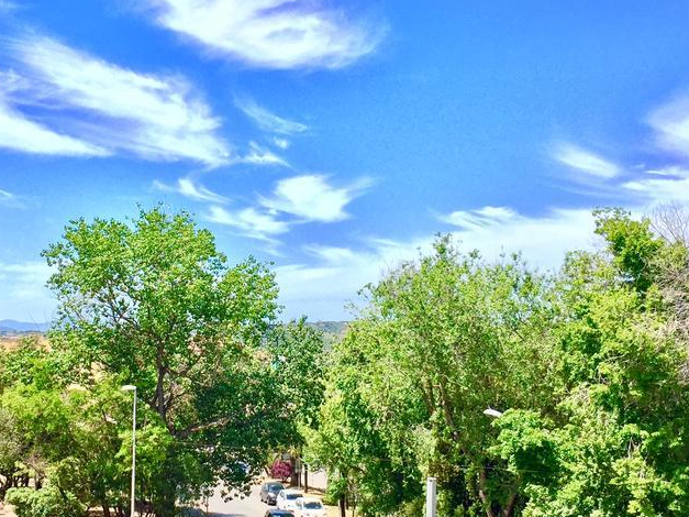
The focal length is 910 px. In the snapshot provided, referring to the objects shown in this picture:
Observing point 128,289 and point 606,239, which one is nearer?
point 606,239

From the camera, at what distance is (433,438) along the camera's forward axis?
36250 millimetres

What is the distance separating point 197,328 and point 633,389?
2144 centimetres

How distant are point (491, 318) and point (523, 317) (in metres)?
1.41

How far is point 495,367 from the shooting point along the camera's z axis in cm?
3604

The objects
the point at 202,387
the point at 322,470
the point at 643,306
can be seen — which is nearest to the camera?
the point at 643,306

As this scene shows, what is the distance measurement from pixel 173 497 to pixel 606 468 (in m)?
21.9

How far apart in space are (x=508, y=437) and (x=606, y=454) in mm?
5545

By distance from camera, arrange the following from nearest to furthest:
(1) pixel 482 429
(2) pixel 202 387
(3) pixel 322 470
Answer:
(1) pixel 482 429, (2) pixel 202 387, (3) pixel 322 470

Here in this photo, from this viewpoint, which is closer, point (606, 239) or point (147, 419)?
point (606, 239)

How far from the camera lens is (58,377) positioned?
40552 mm

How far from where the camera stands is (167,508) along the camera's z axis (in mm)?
41365

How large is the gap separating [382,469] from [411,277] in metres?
9.92

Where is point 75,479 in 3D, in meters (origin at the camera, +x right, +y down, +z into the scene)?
(-11.82, 9.72, 38.65)

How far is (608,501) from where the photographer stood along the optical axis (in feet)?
81.2

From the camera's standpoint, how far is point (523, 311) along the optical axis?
3731 centimetres

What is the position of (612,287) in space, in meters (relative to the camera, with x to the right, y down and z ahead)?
(7.62, 0.87, 27.38)

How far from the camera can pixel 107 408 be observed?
1506 inches

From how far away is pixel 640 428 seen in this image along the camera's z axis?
25080mm

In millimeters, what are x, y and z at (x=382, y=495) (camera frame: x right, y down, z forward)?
(1744, 11068, 42690)

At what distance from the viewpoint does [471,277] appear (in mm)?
37305

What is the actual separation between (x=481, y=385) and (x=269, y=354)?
1291cm
